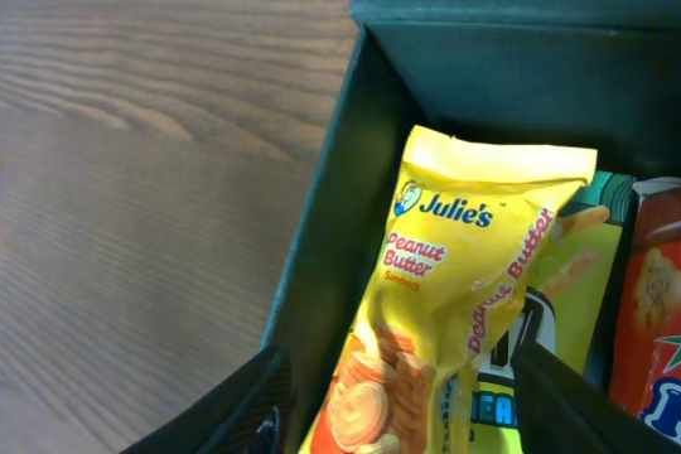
approach-axis distance from fingertips to the yellow cracker packet at (483, 193) (centimeters): 3.6
sideways offset of the yellow cracker packet at (483, 193) from fingertips (centimeters; count right as positive): +2.4
wrist cam up-down from the gripper's centerline to the yellow cracker packet at (483, 193) (centimeters; use signs: + is down): -3.2
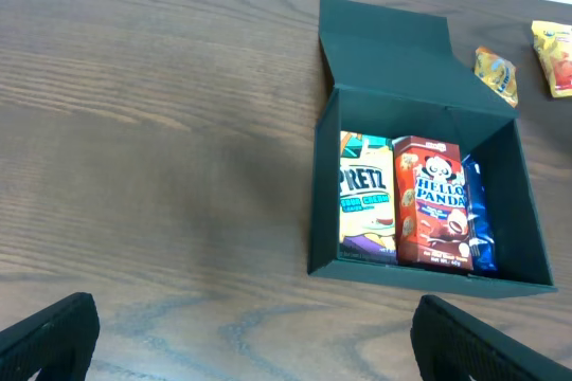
approach-axis distance from fingertips to the panda at (436, 169) (centimeters): 26.4
sideways offset of the panda at (436, 169) from fingertips (centimeters; count right as positive): +19.4
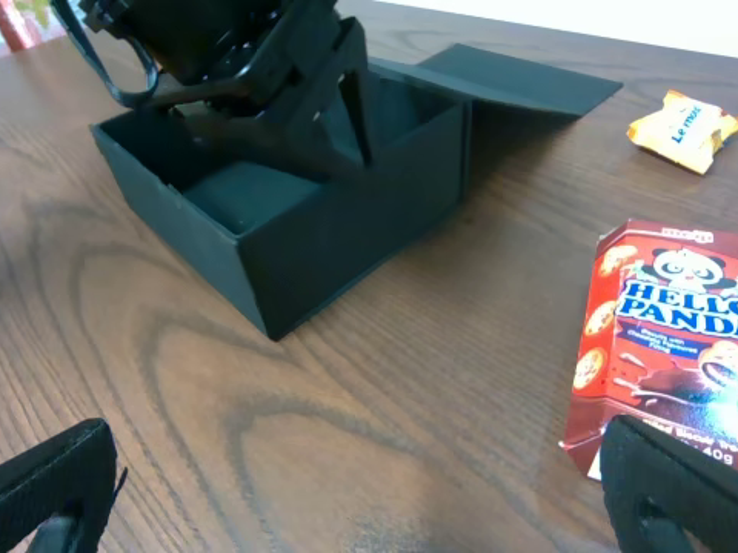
approach-axis distance from fingertips to the yellow cracker packet at (684, 131) (centimeters): 30.7
sideways offset of the Hello Panda box at (674, 367) from fingertips (centimeters; count right as positive): +13.5
